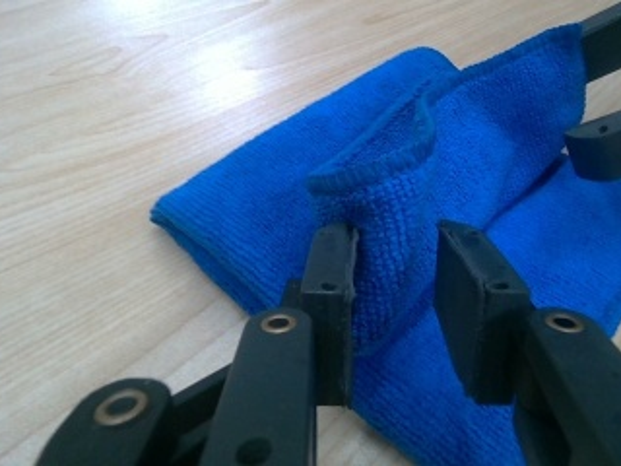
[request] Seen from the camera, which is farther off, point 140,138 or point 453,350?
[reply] point 140,138
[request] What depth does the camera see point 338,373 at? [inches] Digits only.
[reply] 3.0
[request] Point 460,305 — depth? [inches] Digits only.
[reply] 3.2
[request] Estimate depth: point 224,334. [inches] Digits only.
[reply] 5.6
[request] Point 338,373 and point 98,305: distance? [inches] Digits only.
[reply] 4.0
